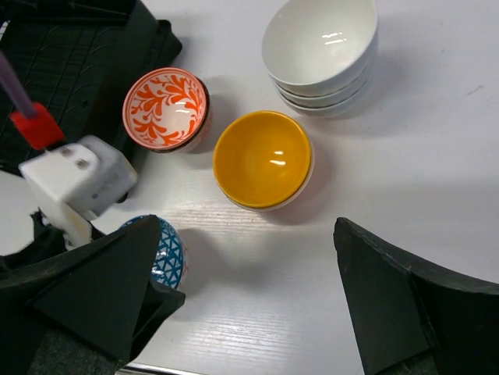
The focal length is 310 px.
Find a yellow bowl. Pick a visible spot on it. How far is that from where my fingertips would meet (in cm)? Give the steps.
Where the fingertips would meet: pixel (244, 224), depth ≈ 14.9 cm
Yellow bowl: pixel (263, 160), depth ≈ 37.6 cm
Ahead = object depth − fingertip depth = 37.6 − 14.9 = 22.7 cm
Right of the fingertips ≈ 1.6 cm
Down from the fingertips ≈ -4.9 cm
Straight-line distance = √(ahead² + right² + down²) = √(22.7² + 1.6² + (-4.9)²) = 23.3 cm
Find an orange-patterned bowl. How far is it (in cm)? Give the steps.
Location: (165, 108)
Edges: (141, 145), (189, 73)
Apparent span = √((189 − 141)² + (145 − 73)²) = 87 px
Actual span ≈ 11.5 cm
Depth = focal length × actual span ÷ apparent span = 310 × 11.5 ÷ 87 = 41.0 cm
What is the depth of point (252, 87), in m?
0.45
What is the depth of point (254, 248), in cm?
38.6
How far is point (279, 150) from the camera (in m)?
0.37
